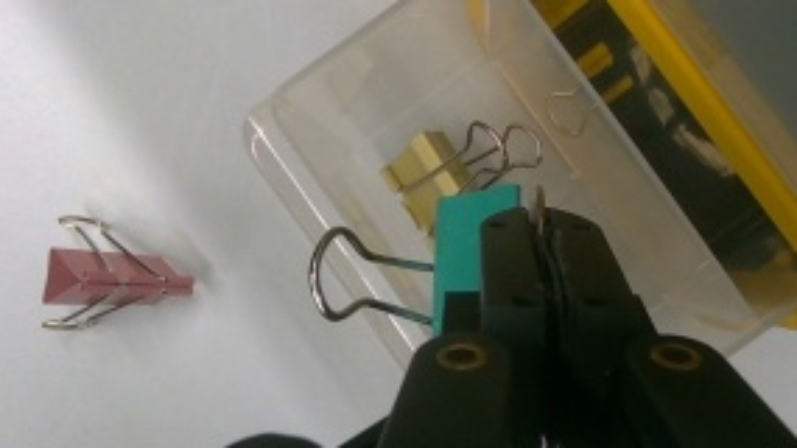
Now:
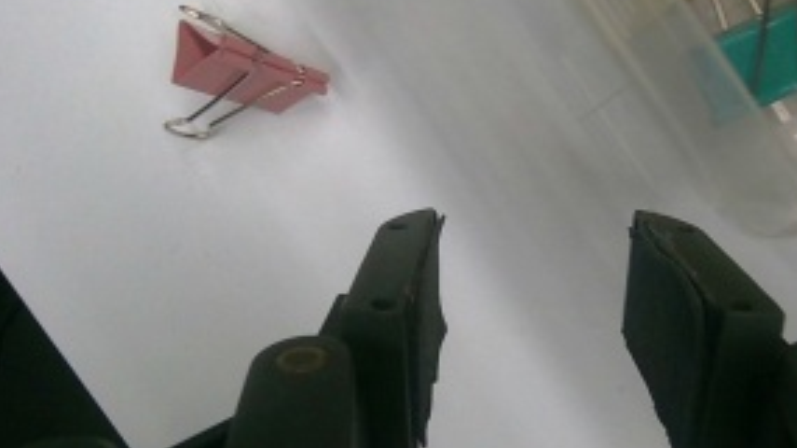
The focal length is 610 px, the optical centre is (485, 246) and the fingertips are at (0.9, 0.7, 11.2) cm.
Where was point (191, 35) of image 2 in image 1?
[59, 267]
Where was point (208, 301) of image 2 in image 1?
out of view
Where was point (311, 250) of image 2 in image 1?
[184, 425]
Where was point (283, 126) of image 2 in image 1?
[157, 315]
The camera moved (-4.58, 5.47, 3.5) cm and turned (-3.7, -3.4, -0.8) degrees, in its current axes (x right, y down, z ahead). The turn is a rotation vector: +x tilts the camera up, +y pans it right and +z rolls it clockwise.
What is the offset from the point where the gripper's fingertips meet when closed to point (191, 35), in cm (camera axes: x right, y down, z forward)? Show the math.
Match in image 1: (59, 267)
Lens distortion: small
With the camera's turn undone = (59, 267) rotated by (3.7, 3.4, 0.8) degrees = (111, 222)
Shift in y = 222 − 35 = 187 px
Pixels from centre = 222 − 246 = -24 px
Depth = (focal length × move down − pixels from centre × move ahead) ÷ shift = (610 × 5.47 − (-24) × 3.5) ÷ 187 = (3336.7 − (-84)) ÷ 187 = 3420.7 ÷ 187 = 18.3 cm
Right of the camera = (x − centre x) × depth ÷ focal length = (191 − 485) × 18.3 ÷ 610 = -8.8 cm
Down from the camera = (y − centre y) × depth ÷ focal length = (35 − 246) × 18.3 ÷ 610 = -6.3 cm
From the fingertips = (right, down, depth) − fingertips = (-8.8, -6.3, 18.3) − (0.9, 0.7, 11.2) = (-9.7, -7.0, 7.1) cm
Is that point where the fingertips would close? no
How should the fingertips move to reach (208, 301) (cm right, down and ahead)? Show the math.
Match in image 1: out of view, so can't triangulate
Estimated depth ≈ 22.7 cm
Right of the camera = (x − centre x) × depth ÷ focal length = (208 − 485) × 22.7 ÷ 610 = -10.3 cm
Down from the camera = (y − centre y) × depth ÷ focal length = (301 − 246) × 22.7 ÷ 610 = 2.0 cm
From the fingertips = (right, down, depth) − fingertips = (-10.3, 2.0, 22.7) − (0.9, 0.7, 11.2) = (-11.2, 1.3, 11.5) cm
Is that point where the fingertips would close? no
